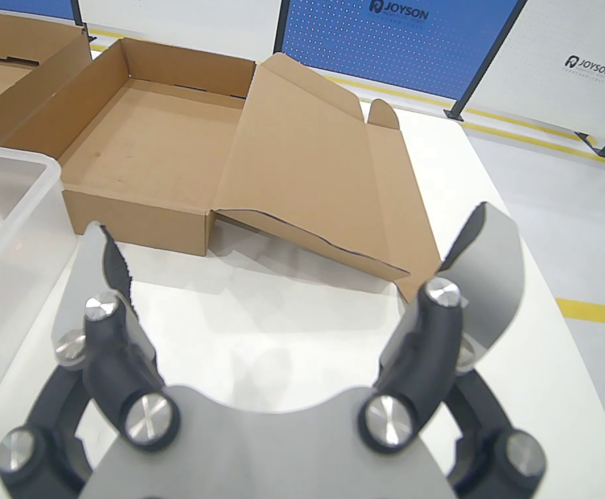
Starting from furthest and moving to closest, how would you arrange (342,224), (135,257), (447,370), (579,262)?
1. (579,262)
2. (342,224)
3. (135,257)
4. (447,370)

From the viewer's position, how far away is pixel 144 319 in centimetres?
26.6

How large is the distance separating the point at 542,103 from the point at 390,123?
101.24 inches

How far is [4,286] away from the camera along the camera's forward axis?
0.198m

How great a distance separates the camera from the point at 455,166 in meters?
0.510

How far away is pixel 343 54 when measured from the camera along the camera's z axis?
6.999ft

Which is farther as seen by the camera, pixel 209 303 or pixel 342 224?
pixel 342 224

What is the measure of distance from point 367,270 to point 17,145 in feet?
1.227

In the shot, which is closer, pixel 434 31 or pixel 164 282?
pixel 164 282

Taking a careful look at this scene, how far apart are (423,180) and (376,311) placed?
0.788ft

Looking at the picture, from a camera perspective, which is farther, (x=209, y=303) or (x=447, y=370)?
(x=209, y=303)

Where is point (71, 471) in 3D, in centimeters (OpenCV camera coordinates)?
(-4.7, 4.6, 6.3)

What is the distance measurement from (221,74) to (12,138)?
0.303 metres

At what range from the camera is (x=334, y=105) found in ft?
1.622

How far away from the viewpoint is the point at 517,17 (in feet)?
6.075

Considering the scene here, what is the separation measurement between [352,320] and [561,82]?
2864 mm

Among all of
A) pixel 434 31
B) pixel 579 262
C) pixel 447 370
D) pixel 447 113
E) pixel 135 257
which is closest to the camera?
pixel 447 370

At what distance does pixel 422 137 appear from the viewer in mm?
540

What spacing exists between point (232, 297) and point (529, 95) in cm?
287.1

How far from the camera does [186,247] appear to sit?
0.300 metres

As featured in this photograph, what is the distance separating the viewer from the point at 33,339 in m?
0.235

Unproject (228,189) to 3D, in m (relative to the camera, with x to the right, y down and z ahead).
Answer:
(-0.068, -0.055, 0.284)

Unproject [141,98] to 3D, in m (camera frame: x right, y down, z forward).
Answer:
(-0.245, -0.229, 0.437)
